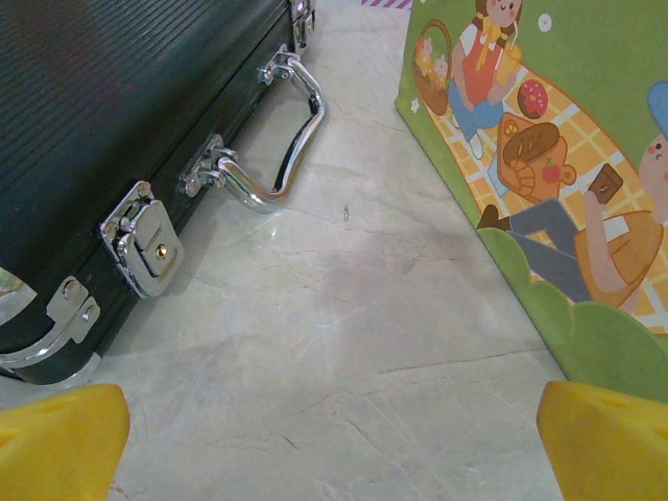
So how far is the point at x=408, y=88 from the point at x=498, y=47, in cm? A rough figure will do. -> 8 cm.
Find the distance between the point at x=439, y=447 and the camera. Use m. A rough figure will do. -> 0.14 m.
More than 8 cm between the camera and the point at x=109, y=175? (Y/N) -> Y.
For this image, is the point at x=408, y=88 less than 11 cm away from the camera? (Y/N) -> N.
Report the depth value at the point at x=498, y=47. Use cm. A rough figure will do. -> 16 cm.
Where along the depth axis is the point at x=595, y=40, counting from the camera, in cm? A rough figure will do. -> 12 cm.
